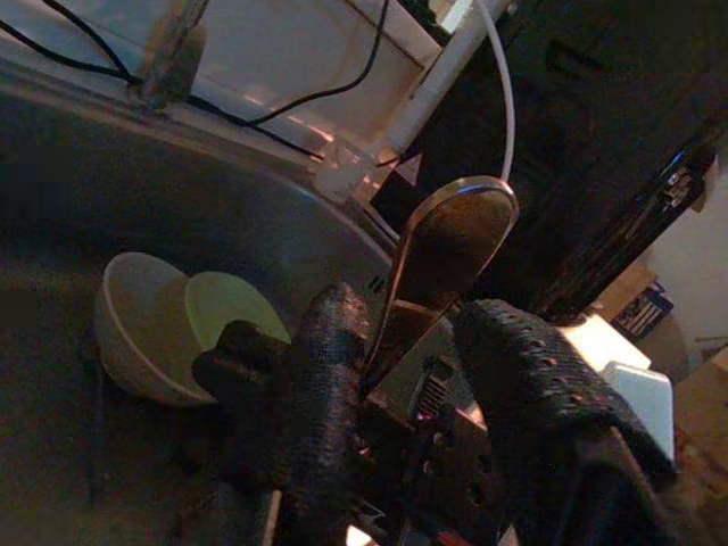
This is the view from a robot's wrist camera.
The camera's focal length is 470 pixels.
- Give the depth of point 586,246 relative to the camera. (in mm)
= 478
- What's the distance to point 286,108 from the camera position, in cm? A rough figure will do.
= 60
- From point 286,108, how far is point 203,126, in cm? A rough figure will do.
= 14
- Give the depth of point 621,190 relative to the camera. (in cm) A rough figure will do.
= 45
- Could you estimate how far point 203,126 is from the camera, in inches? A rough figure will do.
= 19
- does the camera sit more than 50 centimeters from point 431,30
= yes
